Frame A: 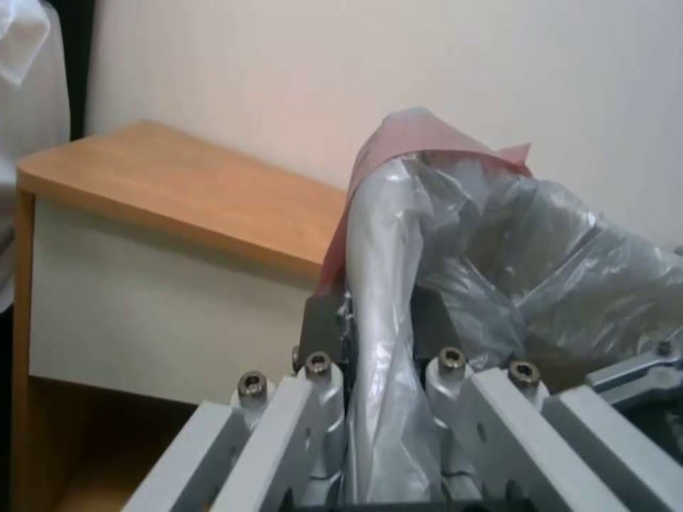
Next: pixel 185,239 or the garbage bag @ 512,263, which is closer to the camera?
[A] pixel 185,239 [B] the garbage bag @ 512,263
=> [B] the garbage bag @ 512,263
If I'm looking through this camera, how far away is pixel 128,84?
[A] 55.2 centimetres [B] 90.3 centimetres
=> [A] 55.2 centimetres
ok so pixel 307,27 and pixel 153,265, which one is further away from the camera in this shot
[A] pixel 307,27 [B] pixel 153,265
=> [A] pixel 307,27
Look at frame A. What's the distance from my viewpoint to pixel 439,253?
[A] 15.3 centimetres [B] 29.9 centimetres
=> [A] 15.3 centimetres
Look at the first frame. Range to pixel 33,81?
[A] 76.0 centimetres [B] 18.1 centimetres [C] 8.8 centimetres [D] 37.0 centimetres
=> [D] 37.0 centimetres
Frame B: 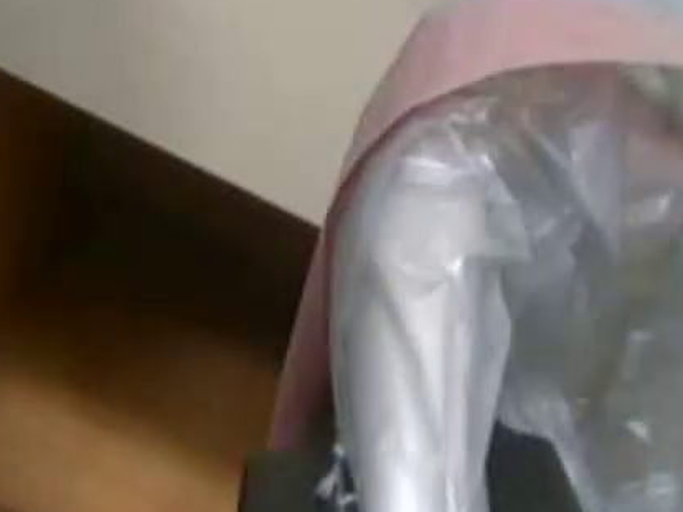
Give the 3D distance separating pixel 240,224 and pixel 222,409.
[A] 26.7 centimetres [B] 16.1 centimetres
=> [B] 16.1 centimetres
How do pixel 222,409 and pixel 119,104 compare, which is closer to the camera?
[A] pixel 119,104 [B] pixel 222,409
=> [A] pixel 119,104
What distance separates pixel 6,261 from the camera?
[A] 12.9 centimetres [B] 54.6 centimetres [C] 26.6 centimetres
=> [B] 54.6 centimetres
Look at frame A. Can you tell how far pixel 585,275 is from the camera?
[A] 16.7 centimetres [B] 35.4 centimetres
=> [A] 16.7 centimetres
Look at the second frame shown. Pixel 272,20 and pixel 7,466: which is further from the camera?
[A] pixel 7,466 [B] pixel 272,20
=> [A] pixel 7,466
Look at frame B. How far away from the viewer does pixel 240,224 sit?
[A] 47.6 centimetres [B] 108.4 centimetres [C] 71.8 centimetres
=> [C] 71.8 centimetres
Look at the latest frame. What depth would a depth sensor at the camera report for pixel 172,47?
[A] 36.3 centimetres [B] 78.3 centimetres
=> [A] 36.3 centimetres
